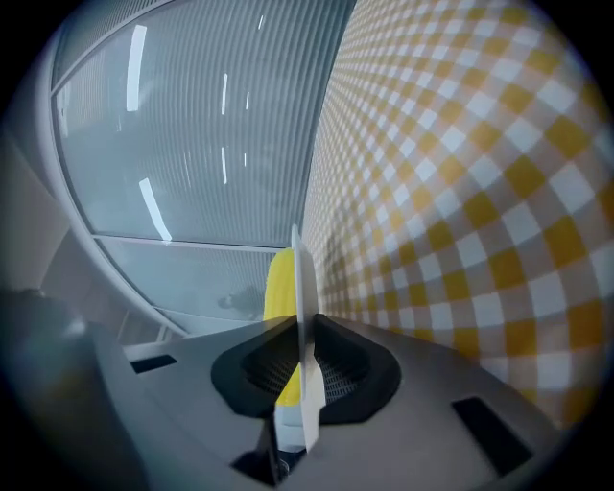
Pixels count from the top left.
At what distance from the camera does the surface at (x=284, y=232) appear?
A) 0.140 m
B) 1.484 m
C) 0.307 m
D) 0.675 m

D

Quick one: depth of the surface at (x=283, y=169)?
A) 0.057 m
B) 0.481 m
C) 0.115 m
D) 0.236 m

B

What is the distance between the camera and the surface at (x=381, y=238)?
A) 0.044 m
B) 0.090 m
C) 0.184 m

B

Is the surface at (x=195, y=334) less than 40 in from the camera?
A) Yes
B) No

B

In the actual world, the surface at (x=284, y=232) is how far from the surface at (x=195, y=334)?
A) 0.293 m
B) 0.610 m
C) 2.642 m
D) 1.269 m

C

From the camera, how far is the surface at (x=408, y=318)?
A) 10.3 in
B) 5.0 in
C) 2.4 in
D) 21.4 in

C

